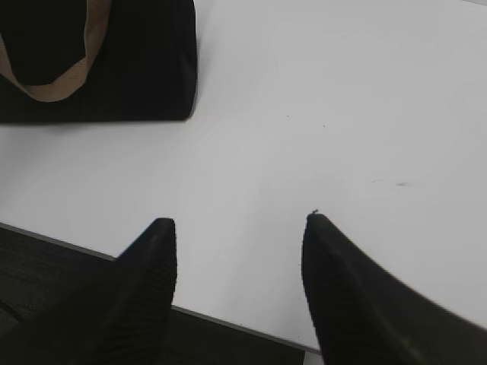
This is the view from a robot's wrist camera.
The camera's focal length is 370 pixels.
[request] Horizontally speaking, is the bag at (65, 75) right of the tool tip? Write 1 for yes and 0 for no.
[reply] 0
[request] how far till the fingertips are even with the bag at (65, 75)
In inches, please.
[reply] 11.1
